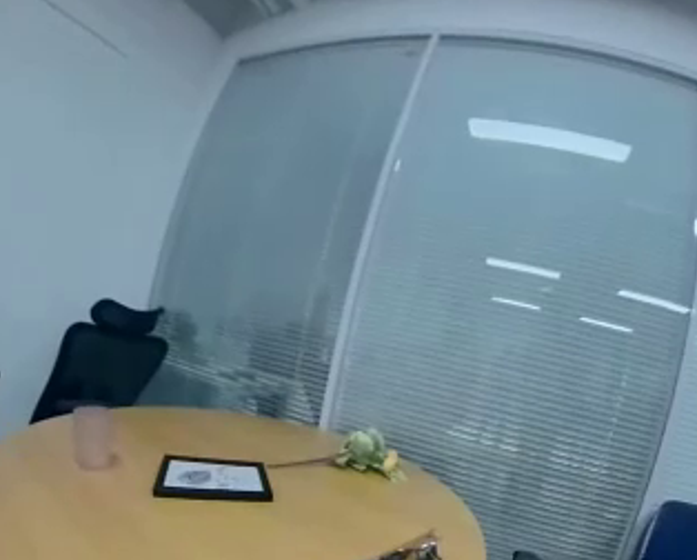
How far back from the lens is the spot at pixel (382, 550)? Its depth is about 16.1 in.
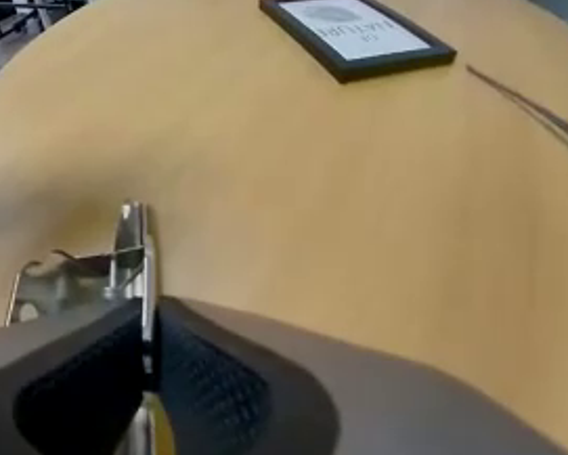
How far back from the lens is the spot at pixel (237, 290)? Its depth is about 7.1 in.
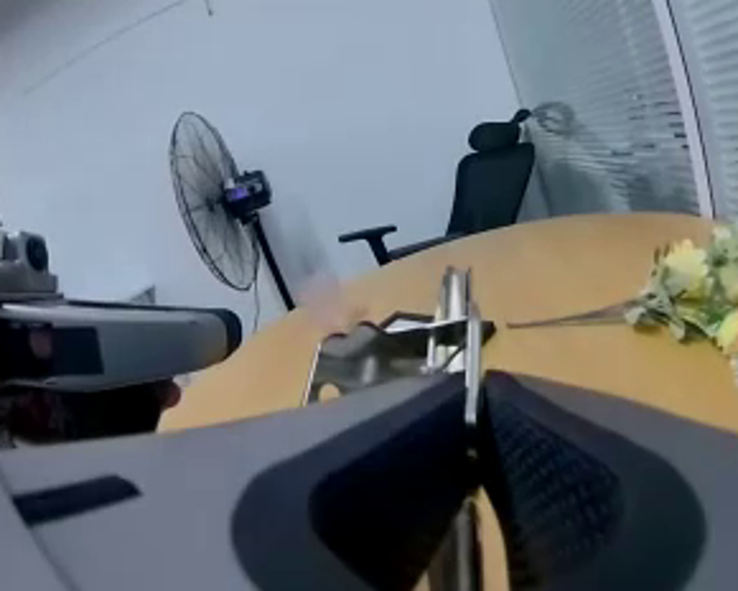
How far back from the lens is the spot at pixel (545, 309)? Its depth is about 19.8 in.
